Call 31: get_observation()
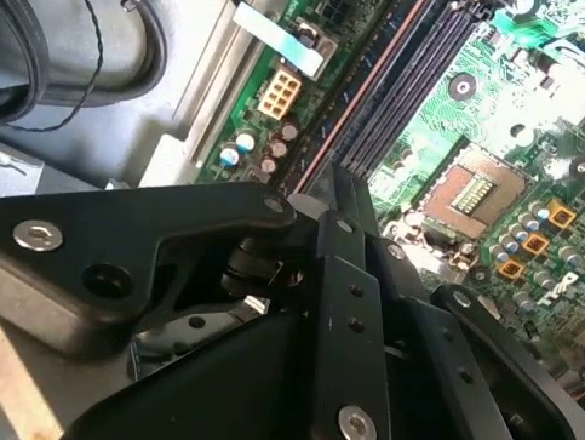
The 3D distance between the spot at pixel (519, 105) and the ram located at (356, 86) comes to 3.2 in.
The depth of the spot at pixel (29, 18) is 6.8 in.
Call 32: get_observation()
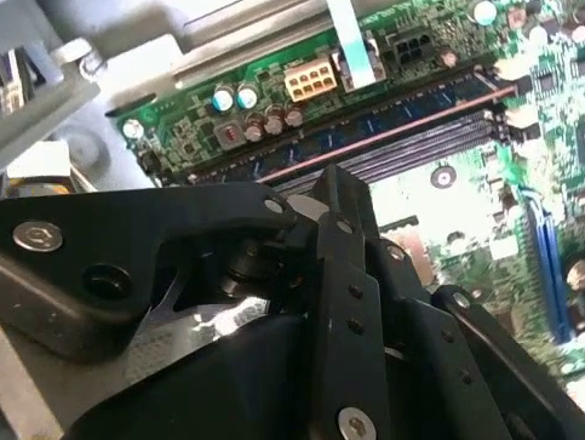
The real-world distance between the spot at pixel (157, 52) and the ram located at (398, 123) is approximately 4.0 in.
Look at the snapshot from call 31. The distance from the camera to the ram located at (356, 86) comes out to 6.9 in.
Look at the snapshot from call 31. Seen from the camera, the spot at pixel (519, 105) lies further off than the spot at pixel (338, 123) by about 1.2 in.
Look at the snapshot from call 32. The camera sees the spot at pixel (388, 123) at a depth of 6.9 in.
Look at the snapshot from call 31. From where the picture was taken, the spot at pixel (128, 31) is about 8.0 in away.
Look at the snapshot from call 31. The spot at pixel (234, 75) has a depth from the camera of 8.1 in.
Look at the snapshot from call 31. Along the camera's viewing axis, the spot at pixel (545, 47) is 6.9 in out.
